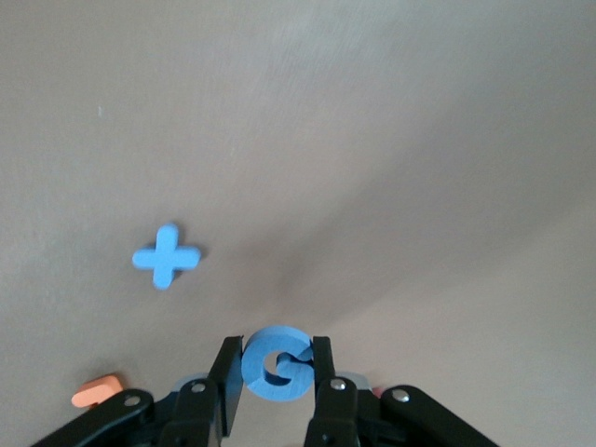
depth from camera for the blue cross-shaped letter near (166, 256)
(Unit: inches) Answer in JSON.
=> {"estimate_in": 7}
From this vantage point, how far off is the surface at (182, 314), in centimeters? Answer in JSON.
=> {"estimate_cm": 18}
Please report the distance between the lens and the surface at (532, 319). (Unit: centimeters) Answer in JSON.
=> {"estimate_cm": 21}
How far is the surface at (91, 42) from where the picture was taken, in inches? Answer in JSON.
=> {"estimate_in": 6}
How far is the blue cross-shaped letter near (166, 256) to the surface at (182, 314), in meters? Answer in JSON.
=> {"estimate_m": 0.03}
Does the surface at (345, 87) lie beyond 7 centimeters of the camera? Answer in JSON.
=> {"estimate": true}
